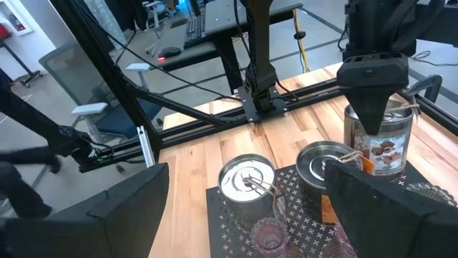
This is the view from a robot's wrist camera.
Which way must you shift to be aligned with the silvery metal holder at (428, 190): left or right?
Looks like right.

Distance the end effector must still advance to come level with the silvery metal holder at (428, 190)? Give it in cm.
The silvery metal holder at (428, 190): 9.7 cm.

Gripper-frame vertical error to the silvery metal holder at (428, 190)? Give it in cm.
It's 8.0 cm down in the gripper's frame.

